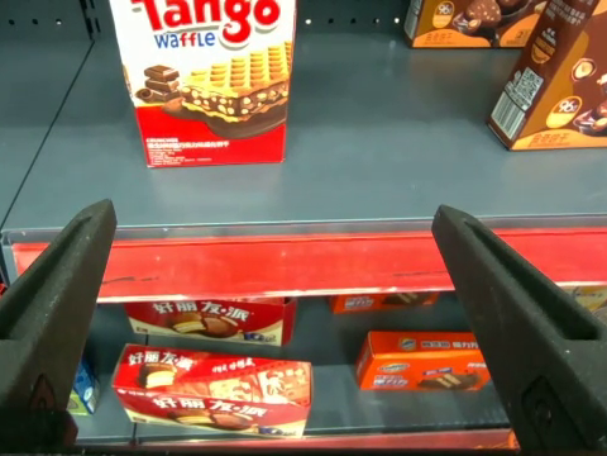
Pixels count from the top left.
Prompt: How many m is the cup noodle from the camera along each axis? The axes are x right, y up, z backward; give signed x, y, z.
Response: (0.218, 0.086, -0.269)

